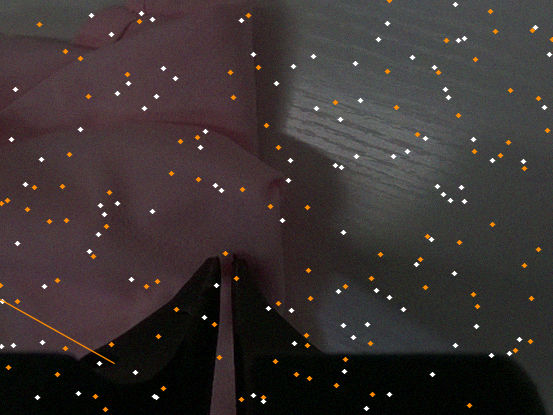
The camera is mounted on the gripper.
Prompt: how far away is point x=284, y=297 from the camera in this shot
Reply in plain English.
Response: The depth of point x=284, y=297 is 15 centimeters.

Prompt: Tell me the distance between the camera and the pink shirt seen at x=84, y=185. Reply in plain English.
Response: The distance from the camera to the pink shirt seen at x=84, y=185 is 16 centimeters.

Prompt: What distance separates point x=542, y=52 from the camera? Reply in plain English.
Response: As far as I can tell, point x=542, y=52 is 12 centimeters from the camera.

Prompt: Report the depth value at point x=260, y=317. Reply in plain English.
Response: Looking through the camera, point x=260, y=317 is about 10 centimeters away.

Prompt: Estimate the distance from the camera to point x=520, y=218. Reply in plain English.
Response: In this image, the depth of point x=520, y=218 is roughly 13 centimeters.

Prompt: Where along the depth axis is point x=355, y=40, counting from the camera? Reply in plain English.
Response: The camera sees point x=355, y=40 at a depth of 14 centimeters.

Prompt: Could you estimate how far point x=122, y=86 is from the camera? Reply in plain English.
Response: From the viewpoint of this photo, point x=122, y=86 is 16 centimeters away.

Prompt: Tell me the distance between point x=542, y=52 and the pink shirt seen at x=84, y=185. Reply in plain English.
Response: A string stretched from point x=542, y=52 to the pink shirt seen at x=84, y=185 would measure 14 centimeters.

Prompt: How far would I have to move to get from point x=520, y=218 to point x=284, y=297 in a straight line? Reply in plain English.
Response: The distance separating point x=520, y=218 and point x=284, y=297 is roughly 7 centimeters.

